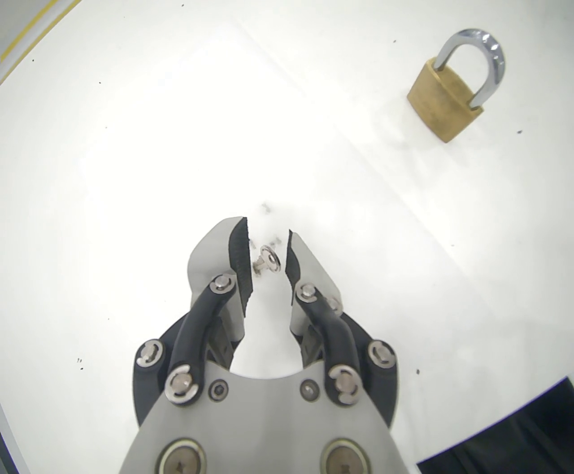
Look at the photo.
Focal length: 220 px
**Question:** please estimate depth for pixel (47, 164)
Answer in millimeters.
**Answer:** About 218 millimeters.

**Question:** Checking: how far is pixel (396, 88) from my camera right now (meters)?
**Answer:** About 0.153 meters.

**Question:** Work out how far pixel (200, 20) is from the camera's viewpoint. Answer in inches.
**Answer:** About 7.5 inches.

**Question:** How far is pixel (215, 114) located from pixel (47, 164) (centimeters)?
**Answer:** About 20.4 centimeters.

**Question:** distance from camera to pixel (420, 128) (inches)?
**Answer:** About 5.8 inches.

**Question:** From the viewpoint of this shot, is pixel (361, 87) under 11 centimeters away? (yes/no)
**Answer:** No.

